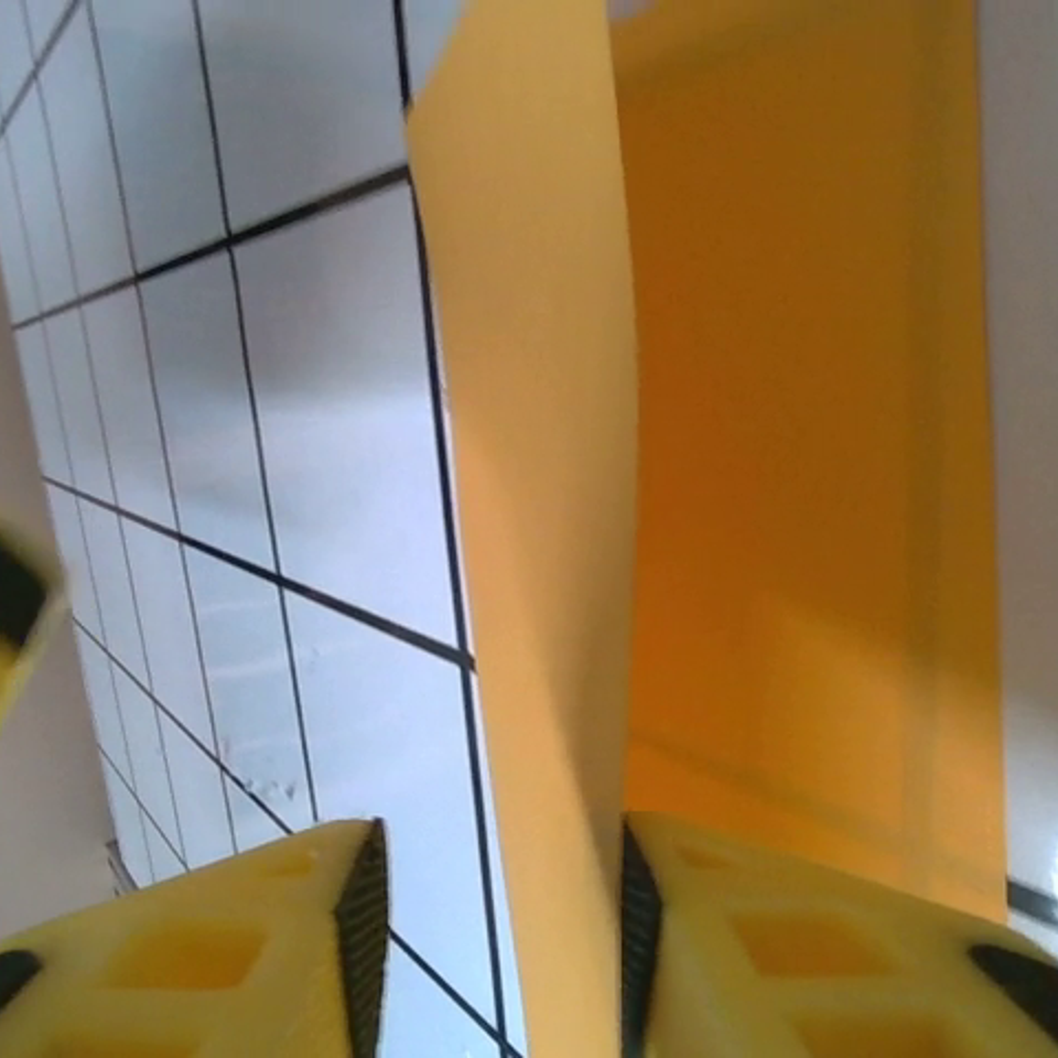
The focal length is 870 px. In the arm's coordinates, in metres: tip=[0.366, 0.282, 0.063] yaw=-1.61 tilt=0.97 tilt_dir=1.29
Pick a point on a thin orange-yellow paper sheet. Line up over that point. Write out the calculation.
Thin orange-yellow paper sheet: pixel (514, 144)
Spot straight below the gripper: (789, 726)
Offset right in the image ≈ -0.046 m
Offset up in the image ≈ 0.080 m
Image right, in the arm's axes = (cos(yaw), sin(yaw)) = (cos(-1.61), sin(-1.61)) = (-0.039, -0.999)
Image up, in the arm's axes = (-sin(yaw), cos(yaw)) = (0.999, -0.039)
Move = offset right · image right + offset up · image up = -0.046 · (-0.039, -0.999) + 0.080 · (0.999, -0.039) = (0.082, 0.043) m
Goal = tip + move = (0.366, 0.282) + (0.082, 0.043) = (0.448, 0.325) m
Distance to move = √(0.082² + 0.043²) = 0.093 m
Lined up already (within 0.02 m)? 0.093 ≥ 0.02, so no
